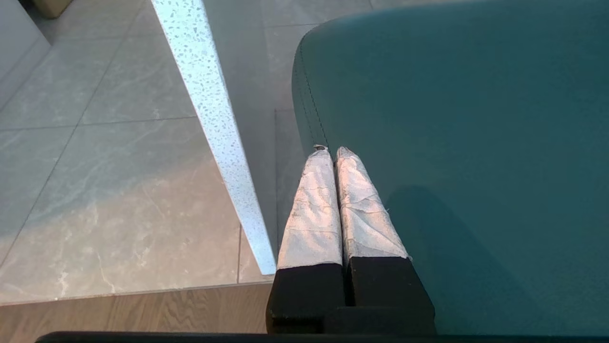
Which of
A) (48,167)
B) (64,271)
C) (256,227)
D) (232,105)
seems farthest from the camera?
(48,167)

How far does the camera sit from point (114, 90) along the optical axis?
4.106ft

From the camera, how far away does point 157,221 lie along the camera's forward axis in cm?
88.1

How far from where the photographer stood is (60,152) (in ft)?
3.448

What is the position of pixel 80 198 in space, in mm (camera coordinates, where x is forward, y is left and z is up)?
(934, 683, -72)

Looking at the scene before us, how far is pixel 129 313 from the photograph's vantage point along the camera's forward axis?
0.734 meters

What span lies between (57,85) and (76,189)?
61.6 centimetres

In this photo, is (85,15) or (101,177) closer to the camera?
(101,177)

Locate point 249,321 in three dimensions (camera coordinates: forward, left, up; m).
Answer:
(0.717, 0.131, -0.338)

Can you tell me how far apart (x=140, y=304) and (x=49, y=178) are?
22.34 inches

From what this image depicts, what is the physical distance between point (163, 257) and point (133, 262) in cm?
7.8

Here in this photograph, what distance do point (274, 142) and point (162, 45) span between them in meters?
0.869

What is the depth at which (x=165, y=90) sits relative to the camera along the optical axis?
1238 mm

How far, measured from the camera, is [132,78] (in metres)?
1.293

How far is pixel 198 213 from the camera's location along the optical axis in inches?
35.15

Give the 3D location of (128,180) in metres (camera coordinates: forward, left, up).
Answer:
(0.970, 0.556, -0.018)

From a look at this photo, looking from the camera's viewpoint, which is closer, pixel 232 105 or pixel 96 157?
pixel 232 105

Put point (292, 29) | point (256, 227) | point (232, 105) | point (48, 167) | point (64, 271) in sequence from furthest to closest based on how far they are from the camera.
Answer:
point (292, 29) → point (48, 167) → point (64, 271) → point (256, 227) → point (232, 105)

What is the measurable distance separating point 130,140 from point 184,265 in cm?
53.8

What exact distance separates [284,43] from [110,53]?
799mm

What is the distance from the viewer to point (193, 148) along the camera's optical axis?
104.4 centimetres

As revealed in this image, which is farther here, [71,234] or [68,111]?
[68,111]

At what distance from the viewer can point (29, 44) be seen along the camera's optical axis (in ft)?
4.393
